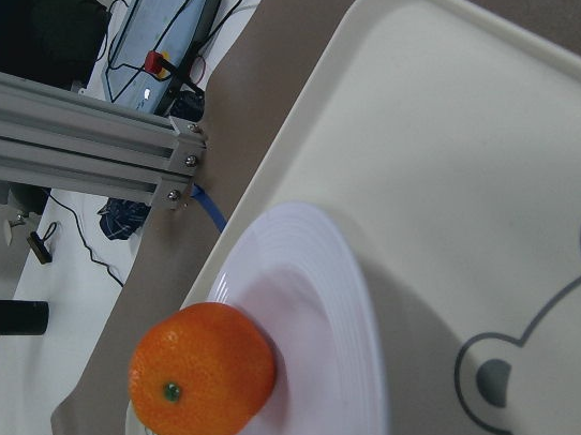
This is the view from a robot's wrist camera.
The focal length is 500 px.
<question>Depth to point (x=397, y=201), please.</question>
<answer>It's about 0.23 meters away.</answer>
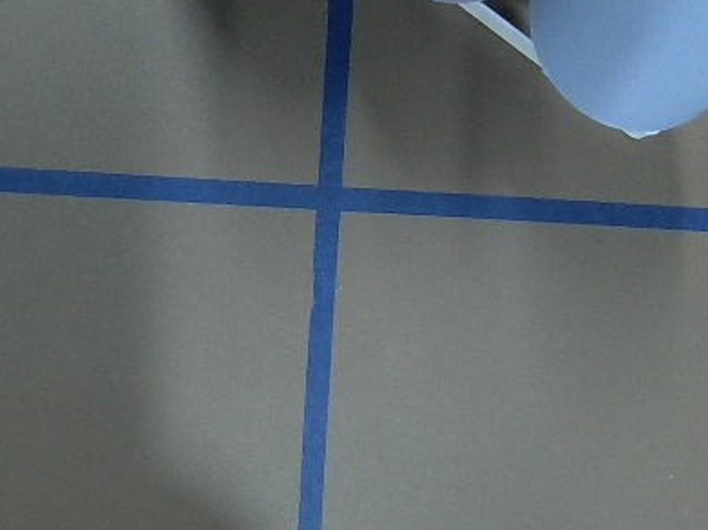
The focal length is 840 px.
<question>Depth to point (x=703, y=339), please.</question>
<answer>It's about 0.37 meters away.</answer>
